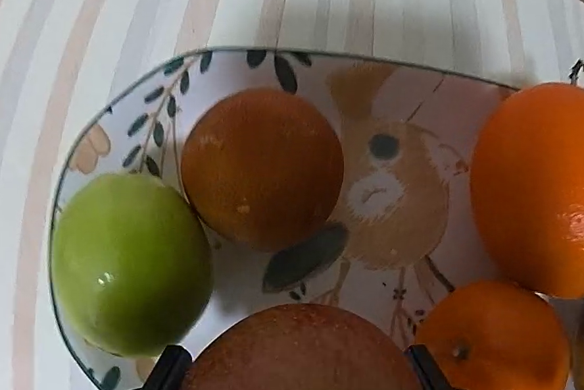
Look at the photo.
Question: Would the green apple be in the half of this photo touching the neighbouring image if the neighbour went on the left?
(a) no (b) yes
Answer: (b)

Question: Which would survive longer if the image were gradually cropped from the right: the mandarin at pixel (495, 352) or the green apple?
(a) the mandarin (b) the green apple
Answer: (b)

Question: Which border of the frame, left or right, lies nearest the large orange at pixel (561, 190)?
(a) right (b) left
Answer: (a)

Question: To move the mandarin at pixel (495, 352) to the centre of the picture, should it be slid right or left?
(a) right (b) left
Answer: (b)

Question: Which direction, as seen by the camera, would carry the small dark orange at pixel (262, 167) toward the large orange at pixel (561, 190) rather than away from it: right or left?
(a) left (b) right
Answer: (b)

